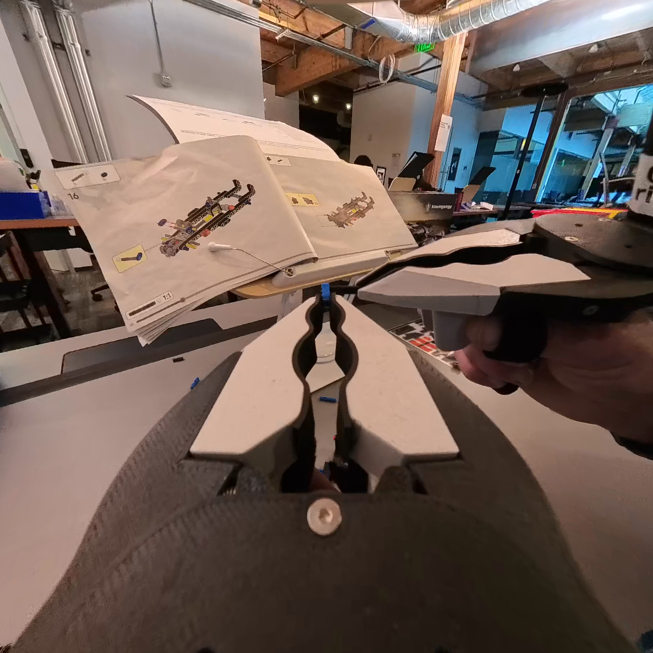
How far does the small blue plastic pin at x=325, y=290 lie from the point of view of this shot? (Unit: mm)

138 mm

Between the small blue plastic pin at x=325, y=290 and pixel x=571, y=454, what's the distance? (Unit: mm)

376 mm

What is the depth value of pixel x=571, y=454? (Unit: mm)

319 mm

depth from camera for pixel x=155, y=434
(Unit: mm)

68 mm

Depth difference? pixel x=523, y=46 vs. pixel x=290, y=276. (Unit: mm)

2936 mm

